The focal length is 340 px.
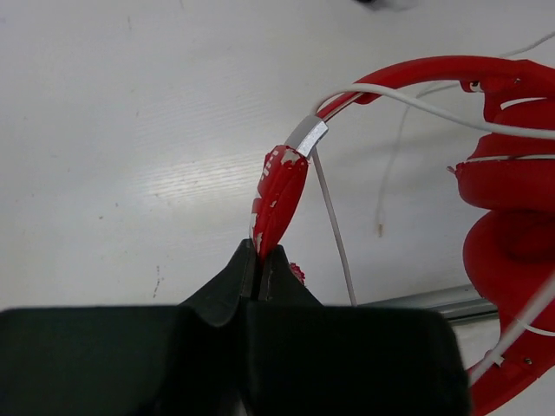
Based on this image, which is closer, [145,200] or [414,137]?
[414,137]

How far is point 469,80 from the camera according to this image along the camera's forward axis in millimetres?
138

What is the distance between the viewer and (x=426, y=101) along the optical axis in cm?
36.9

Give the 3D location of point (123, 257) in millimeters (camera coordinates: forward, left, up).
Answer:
(408, 185, -56)

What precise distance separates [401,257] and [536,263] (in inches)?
9.01

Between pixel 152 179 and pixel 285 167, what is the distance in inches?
12.29

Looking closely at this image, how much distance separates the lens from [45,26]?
392 mm

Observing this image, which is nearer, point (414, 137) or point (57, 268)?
point (414, 137)

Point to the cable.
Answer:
[408, 101]

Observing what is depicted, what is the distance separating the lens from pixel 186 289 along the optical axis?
406 mm

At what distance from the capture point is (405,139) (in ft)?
1.229

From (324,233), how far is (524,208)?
247mm

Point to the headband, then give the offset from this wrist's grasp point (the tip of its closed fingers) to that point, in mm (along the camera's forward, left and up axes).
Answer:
(415, 68), offset (-16, -60, 73)

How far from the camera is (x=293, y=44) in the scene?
0.375 m

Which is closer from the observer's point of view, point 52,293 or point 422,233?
point 422,233

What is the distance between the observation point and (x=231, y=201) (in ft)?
1.292

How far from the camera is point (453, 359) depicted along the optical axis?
0.031 meters

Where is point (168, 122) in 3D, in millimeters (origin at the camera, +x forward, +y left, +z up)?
(391, 125, 102)

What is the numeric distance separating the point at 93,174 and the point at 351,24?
1.121 ft
